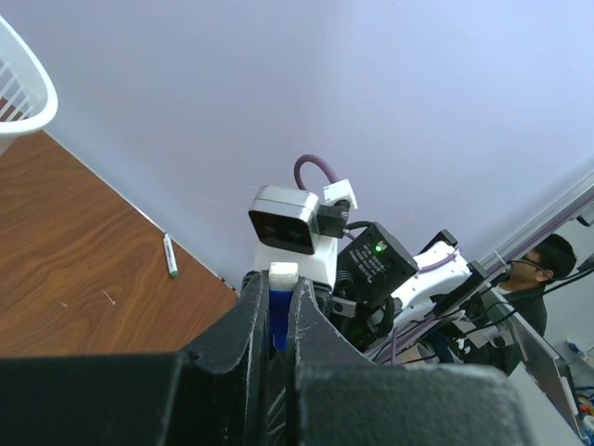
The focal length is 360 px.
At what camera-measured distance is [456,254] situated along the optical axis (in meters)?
0.512

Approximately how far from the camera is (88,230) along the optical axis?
546 millimetres

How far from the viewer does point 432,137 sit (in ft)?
2.189

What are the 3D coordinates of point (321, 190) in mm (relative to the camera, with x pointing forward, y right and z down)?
(710, 36, -70)

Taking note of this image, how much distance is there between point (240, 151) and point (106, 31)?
1.036ft

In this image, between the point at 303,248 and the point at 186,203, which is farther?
the point at 186,203

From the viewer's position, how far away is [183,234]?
0.760m

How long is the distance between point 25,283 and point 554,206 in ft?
2.825

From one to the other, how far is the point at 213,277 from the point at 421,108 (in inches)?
19.93

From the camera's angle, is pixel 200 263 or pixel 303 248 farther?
pixel 200 263

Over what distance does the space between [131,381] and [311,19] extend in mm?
686

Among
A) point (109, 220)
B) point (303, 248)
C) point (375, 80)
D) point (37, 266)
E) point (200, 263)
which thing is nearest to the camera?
point (303, 248)

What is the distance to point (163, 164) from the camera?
71.5 cm

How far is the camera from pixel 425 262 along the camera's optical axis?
0.475 meters

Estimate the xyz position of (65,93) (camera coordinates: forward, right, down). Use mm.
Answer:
(679, -451, -251)

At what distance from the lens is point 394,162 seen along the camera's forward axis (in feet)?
2.257

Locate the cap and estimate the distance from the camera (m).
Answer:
(277, 316), 0.134 m

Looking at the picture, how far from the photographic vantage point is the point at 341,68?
636 millimetres
